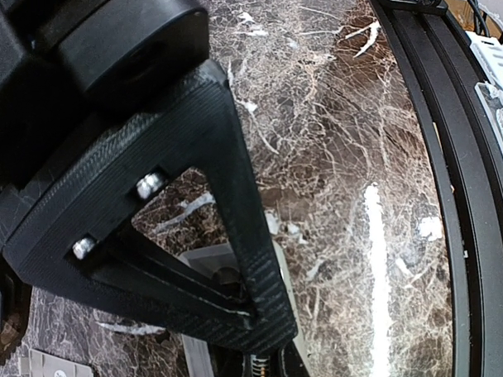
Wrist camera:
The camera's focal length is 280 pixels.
From the fingertips, the distance to the small grey ribbed plate located at [54, 374] comes to 13.4 centimeters.
